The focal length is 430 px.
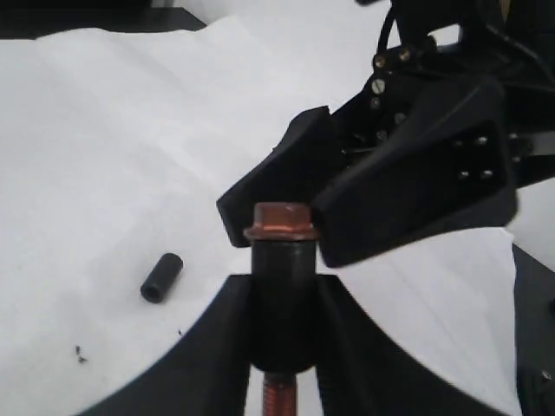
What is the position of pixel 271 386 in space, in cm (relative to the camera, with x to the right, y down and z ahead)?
(-0.2, 5.0, 10.9)

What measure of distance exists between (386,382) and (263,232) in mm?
50

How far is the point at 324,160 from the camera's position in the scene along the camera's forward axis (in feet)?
0.600

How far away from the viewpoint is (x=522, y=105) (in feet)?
0.531

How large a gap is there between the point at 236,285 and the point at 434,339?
0.345 m

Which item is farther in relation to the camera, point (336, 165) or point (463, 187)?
point (336, 165)

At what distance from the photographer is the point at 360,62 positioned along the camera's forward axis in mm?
677

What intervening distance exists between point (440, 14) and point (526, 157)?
60mm

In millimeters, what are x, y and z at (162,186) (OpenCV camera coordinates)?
(-102, -2, 380)

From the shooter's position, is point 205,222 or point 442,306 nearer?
point 205,222

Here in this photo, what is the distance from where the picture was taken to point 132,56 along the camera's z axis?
20.73 inches

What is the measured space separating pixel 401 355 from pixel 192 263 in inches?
10.68

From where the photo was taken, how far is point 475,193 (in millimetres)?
146

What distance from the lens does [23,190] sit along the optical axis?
310 millimetres

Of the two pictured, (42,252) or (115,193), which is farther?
(115,193)

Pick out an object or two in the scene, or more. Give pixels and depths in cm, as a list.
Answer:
- copper bolt (279, 222): 10.9 cm
- black sleeve (279, 295): 10.6 cm

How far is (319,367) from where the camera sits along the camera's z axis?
105mm

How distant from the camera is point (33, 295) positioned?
258 mm
